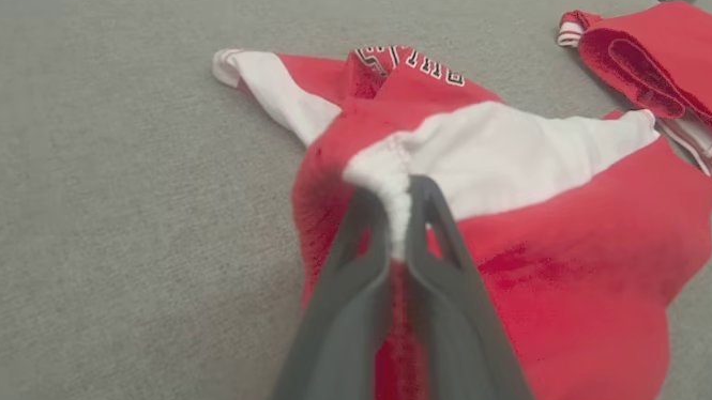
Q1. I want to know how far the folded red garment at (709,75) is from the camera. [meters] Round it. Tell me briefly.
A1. The folded red garment at (709,75) lies at roughly 0.33 m from the camera.

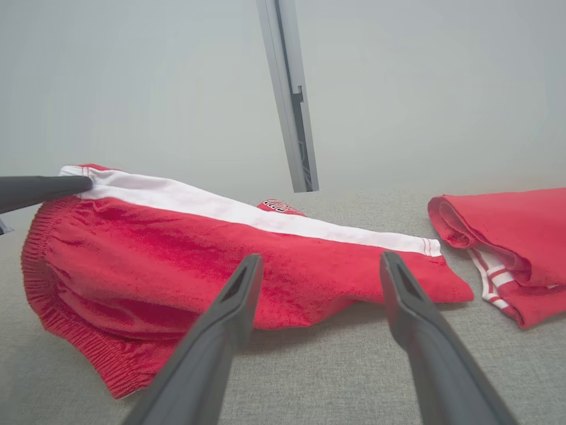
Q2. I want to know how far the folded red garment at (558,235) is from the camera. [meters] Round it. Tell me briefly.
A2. The folded red garment at (558,235) lies at roughly 0.21 m from the camera.

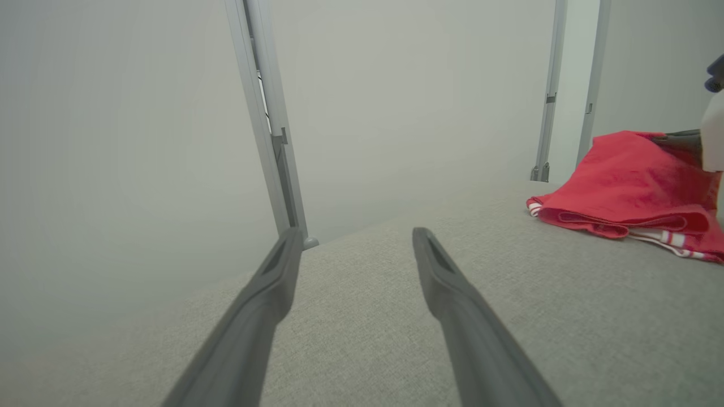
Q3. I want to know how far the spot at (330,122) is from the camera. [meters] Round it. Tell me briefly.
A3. The spot at (330,122) lies at roughly 0.61 m from the camera.

